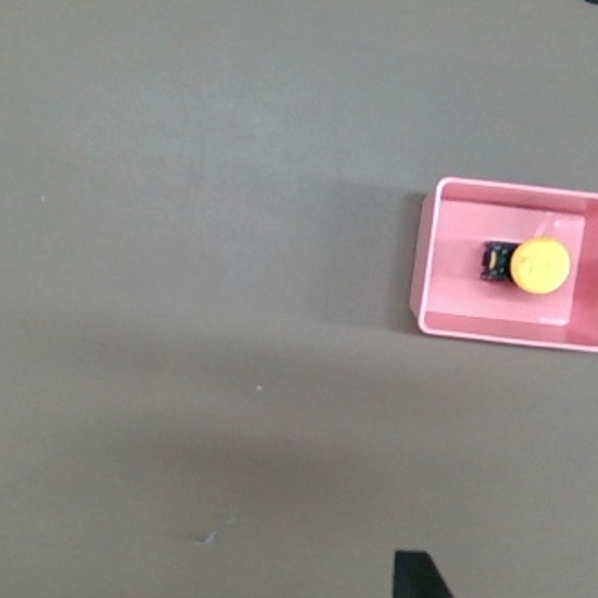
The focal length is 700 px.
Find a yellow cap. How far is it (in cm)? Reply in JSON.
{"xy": [539, 263], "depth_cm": 47.0}
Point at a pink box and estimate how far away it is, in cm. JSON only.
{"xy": [466, 214], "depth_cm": 54.9}
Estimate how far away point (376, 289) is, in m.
0.558
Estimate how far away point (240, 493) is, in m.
0.580
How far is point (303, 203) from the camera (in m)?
0.552
